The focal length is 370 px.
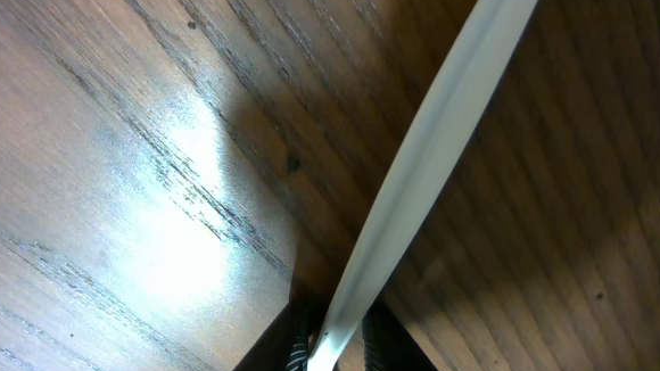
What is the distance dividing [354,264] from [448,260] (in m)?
0.023

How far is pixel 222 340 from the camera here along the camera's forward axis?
9.9 cm

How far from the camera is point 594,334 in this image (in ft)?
0.327

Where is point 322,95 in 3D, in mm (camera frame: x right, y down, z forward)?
(-1, -18, 72)

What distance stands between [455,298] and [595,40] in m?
0.064

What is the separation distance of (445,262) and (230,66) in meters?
0.065

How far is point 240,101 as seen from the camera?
0.072m

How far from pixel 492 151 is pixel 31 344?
5.00 inches

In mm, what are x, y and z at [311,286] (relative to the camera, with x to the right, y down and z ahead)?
(-5, 25, 91)

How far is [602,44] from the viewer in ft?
0.225

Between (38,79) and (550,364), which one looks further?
(550,364)

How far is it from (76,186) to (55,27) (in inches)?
1.25

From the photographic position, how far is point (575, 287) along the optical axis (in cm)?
9.3

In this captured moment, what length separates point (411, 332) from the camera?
98mm

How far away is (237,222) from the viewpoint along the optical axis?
0.084 metres

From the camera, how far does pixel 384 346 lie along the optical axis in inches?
2.65

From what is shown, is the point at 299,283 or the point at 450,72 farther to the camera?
the point at 299,283

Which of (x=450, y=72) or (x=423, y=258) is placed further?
(x=423, y=258)

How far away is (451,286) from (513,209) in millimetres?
24

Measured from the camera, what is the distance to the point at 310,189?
0.080 metres

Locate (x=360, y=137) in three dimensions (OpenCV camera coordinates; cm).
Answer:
(0.6, -1.0, 7.6)
